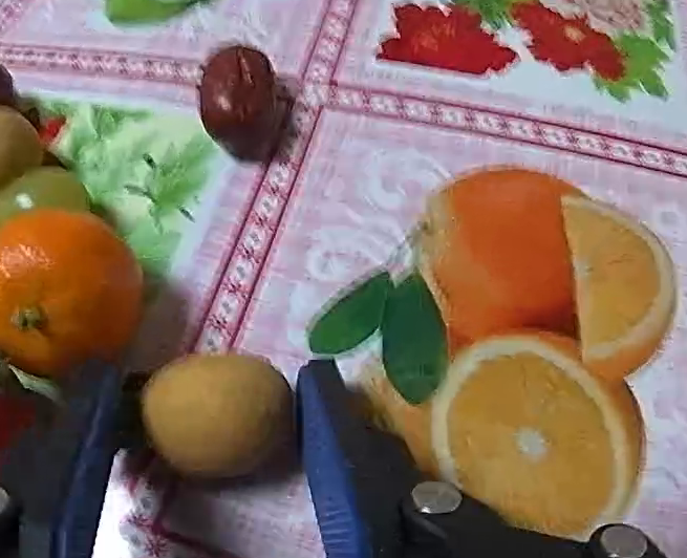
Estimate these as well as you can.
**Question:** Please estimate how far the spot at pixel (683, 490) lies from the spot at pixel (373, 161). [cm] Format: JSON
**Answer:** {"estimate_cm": 10.7}

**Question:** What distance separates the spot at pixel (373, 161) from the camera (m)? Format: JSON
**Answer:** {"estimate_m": 0.159}

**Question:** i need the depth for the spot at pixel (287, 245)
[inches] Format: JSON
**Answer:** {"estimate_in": 5.9}

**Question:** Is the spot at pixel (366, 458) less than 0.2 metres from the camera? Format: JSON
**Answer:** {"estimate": true}

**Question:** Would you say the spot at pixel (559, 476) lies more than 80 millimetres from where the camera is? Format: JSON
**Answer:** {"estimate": true}

